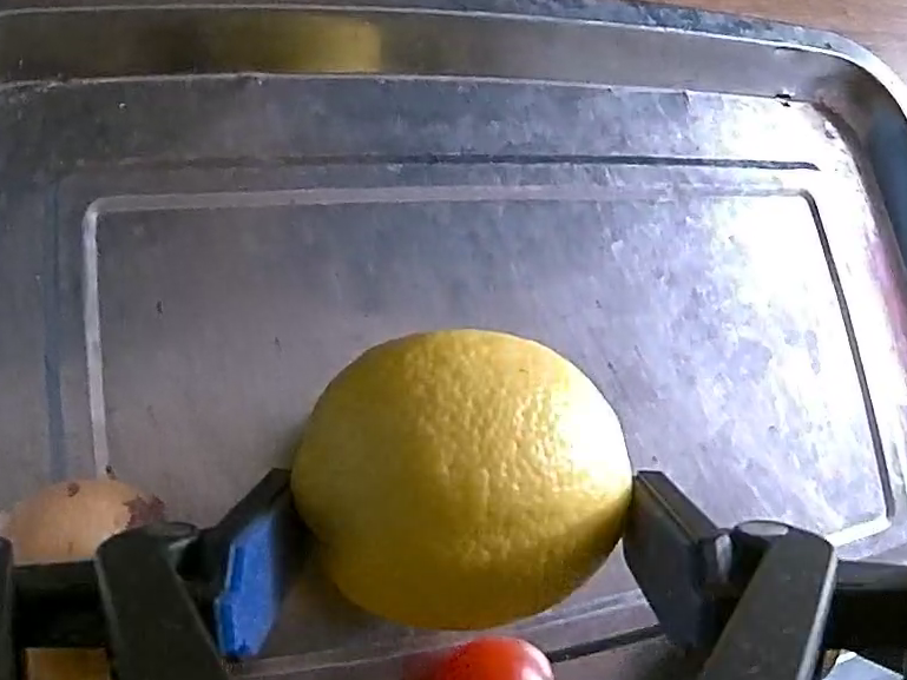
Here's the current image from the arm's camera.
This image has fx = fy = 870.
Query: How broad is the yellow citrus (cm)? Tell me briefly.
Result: Something like 5.3 cm.
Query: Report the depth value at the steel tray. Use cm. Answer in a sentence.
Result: The steel tray sits about 17.9 cm away.
